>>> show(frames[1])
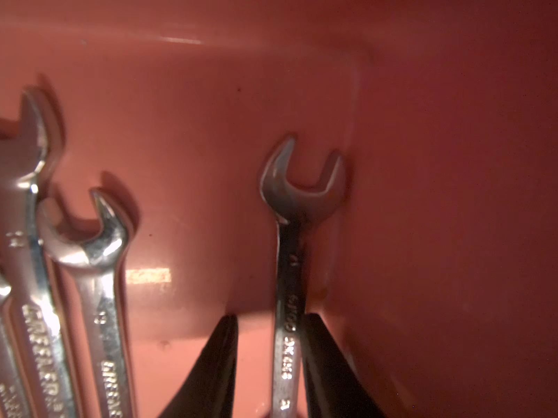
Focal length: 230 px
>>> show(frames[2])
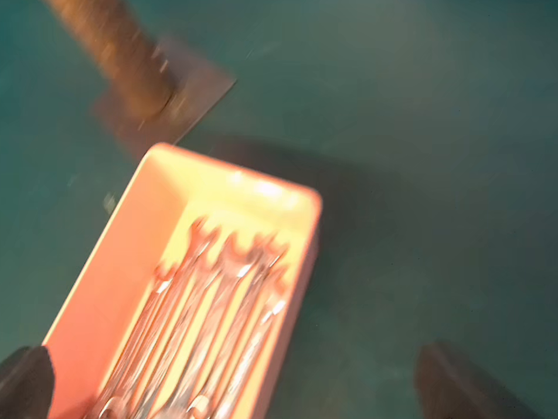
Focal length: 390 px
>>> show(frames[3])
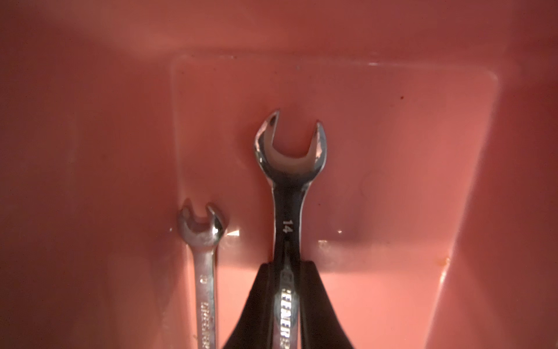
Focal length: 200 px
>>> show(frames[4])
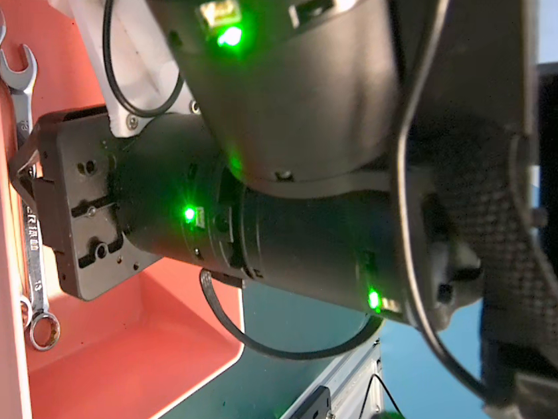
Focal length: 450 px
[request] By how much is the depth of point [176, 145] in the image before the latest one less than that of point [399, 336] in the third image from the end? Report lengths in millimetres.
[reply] 248 millimetres.
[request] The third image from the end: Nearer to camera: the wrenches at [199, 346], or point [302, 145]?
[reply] The wrenches at [199, 346].
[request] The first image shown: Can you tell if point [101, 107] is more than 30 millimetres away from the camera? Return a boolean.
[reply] True
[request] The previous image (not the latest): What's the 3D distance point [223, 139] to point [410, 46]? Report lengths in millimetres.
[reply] 80 millimetres.
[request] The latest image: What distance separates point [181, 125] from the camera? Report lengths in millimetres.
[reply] 165 millimetres.
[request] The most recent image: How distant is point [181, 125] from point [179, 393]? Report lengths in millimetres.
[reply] 148 millimetres.
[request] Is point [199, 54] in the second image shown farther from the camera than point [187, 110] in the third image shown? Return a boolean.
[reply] True
